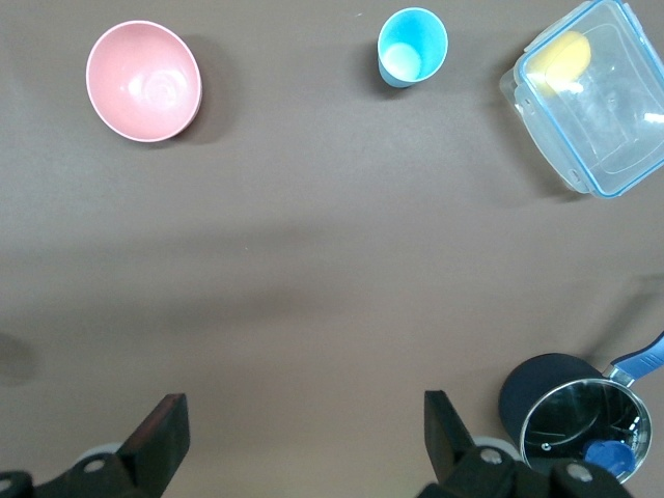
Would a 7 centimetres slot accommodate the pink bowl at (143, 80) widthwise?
No
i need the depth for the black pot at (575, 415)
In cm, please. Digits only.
57.1
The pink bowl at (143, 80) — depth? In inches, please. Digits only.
19.8
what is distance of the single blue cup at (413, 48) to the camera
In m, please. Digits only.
0.506
